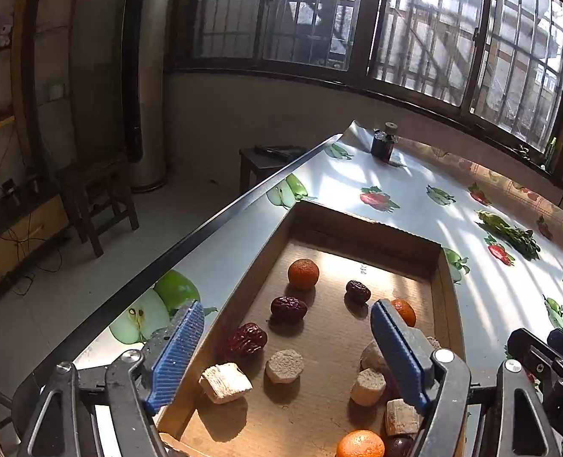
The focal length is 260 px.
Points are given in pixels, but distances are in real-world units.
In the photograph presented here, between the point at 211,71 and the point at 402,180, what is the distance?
1426mm

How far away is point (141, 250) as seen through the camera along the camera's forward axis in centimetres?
125.9

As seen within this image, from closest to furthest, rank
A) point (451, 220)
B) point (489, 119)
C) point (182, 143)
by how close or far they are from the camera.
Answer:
point (451, 220) → point (489, 119) → point (182, 143)

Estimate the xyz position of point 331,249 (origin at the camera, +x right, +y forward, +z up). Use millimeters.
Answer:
(60, 311, -25)

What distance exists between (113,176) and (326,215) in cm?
147.6

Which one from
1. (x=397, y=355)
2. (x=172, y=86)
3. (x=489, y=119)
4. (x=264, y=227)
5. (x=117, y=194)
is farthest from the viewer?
(x=172, y=86)

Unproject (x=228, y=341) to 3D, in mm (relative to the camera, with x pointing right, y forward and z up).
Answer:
(-40, 184, -86)

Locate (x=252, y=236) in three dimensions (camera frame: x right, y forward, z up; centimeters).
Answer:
(-3.3, 29.8, -0.9)

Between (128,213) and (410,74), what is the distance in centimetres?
174.9

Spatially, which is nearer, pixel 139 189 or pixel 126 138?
pixel 126 138

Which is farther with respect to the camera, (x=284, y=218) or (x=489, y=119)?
(x=489, y=119)

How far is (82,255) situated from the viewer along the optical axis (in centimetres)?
114.2

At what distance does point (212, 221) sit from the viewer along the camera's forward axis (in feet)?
1.033

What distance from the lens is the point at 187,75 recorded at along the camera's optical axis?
4.801ft

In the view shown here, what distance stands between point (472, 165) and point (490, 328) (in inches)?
20.74

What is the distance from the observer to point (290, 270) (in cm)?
24.9

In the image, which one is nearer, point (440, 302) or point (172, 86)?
point (440, 302)

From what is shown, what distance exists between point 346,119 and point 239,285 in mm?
1240

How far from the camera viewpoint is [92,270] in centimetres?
108.4

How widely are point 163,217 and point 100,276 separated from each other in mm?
566

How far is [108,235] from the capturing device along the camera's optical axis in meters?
1.303

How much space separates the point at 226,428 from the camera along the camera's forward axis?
14.2cm

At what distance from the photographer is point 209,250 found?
25.9 centimetres
